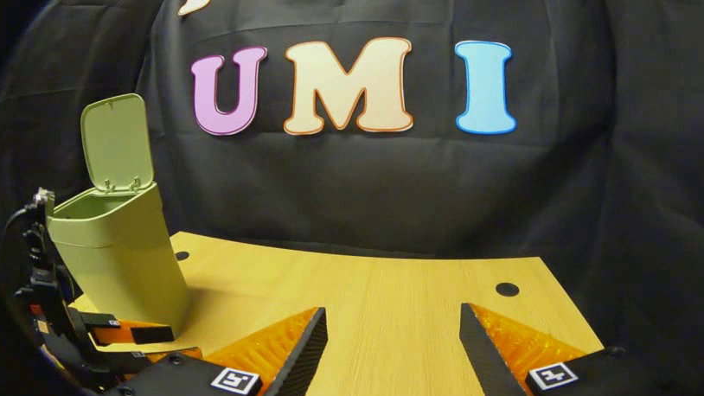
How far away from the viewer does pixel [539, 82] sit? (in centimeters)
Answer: 57 centimeters.
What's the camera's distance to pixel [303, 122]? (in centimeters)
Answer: 73 centimeters.
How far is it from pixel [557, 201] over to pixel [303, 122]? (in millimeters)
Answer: 748 millimeters.
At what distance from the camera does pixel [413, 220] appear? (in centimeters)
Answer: 75 centimeters.
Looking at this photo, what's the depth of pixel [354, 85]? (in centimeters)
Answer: 68 centimeters.
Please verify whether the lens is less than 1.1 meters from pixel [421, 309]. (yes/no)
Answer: Yes.
